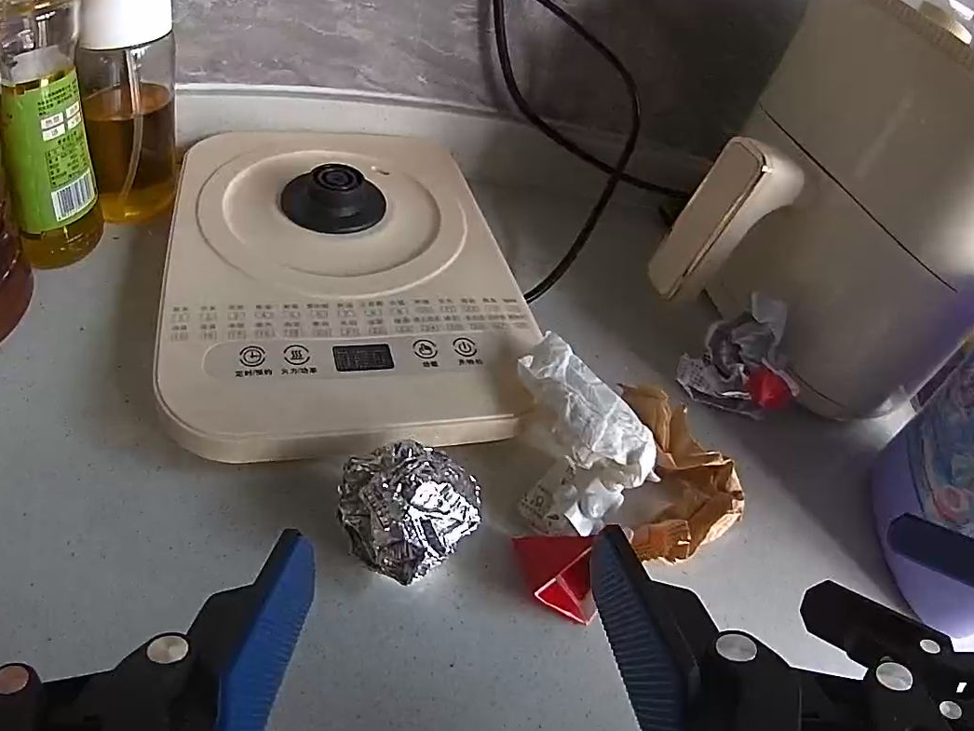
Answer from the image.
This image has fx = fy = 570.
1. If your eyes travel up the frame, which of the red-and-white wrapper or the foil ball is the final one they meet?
the red-and-white wrapper
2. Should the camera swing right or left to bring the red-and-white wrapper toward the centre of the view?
right
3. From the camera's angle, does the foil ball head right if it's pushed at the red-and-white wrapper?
yes
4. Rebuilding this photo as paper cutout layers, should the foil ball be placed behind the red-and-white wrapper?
no
